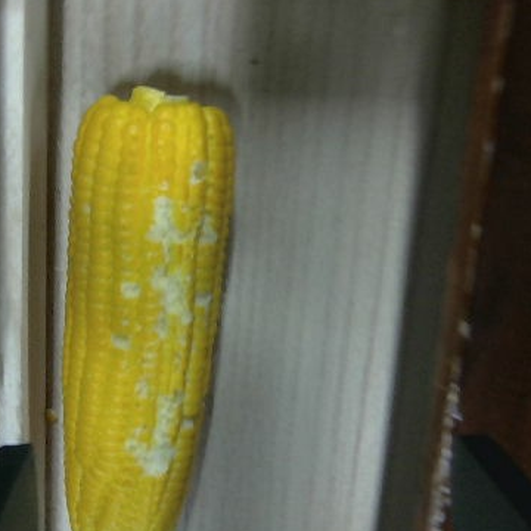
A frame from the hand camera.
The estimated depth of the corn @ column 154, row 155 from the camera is 199mm.
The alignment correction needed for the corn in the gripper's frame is 22mm left and 69mm up.
